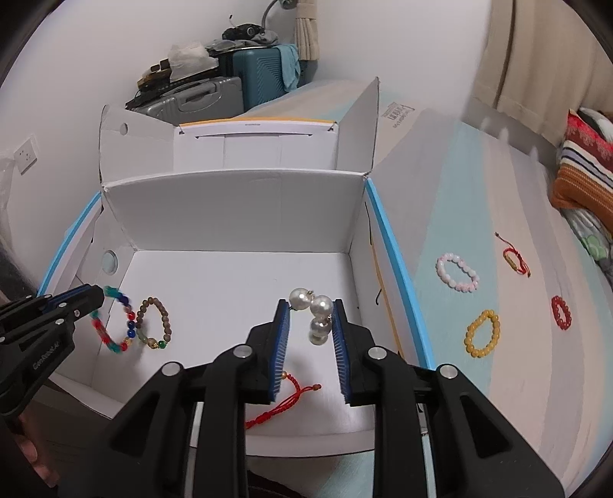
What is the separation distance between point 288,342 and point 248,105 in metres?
0.98

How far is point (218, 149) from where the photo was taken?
0.41 meters

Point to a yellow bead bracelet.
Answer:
(483,333)

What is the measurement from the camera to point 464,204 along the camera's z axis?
0.43 meters

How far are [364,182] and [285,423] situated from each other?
25.0cm

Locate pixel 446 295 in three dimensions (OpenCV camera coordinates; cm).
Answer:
(17.7, 6.1, 27.5)

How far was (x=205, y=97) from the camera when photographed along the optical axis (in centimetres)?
64.8

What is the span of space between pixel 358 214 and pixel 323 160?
223 mm

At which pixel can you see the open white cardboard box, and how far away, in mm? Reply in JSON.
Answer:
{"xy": [238, 203], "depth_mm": 248}

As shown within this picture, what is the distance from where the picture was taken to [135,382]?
17.4 centimetres

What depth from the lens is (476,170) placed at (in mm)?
569

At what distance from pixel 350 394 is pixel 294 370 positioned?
0.550 feet

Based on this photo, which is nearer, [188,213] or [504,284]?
[188,213]

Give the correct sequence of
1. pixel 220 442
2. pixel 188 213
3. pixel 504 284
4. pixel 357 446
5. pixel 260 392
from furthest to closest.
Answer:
pixel 504 284 > pixel 188 213 > pixel 357 446 > pixel 260 392 > pixel 220 442

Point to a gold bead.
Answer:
(284,375)

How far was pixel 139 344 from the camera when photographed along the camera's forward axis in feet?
0.67

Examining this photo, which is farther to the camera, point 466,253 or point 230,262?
point 466,253

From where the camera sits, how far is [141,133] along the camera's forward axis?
0.912 feet

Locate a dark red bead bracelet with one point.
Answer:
(561,312)

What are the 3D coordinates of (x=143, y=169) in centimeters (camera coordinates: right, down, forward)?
(-28.0, -13.4, 30.0)

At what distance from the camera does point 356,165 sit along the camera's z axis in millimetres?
284
